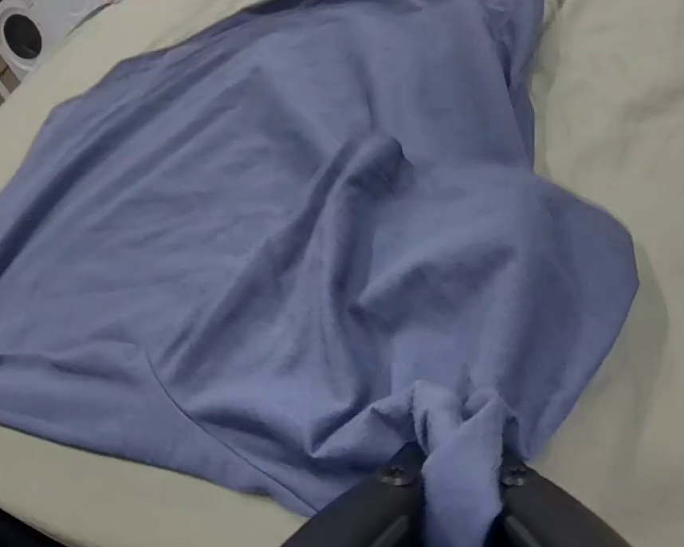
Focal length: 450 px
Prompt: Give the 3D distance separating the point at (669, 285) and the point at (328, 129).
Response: Around 7.7 inches.

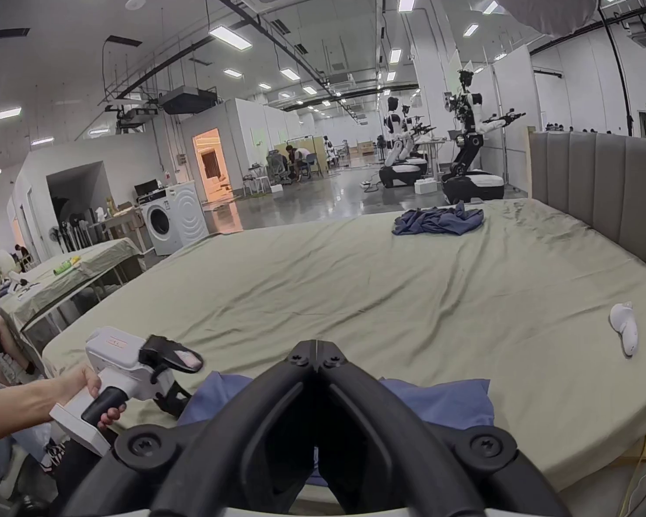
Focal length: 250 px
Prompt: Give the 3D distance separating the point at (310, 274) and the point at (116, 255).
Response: Around 65.8 inches.

